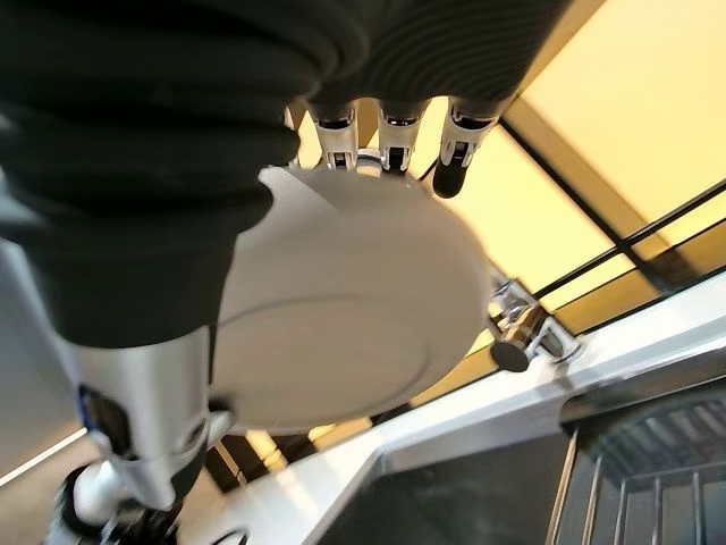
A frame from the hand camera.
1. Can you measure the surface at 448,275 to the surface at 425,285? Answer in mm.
10 mm
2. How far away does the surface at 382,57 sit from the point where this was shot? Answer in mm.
75 mm
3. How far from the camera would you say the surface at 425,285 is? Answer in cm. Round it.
15 cm
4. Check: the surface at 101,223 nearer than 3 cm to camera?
no
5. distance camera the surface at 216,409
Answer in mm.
212 mm
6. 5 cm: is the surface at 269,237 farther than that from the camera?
yes
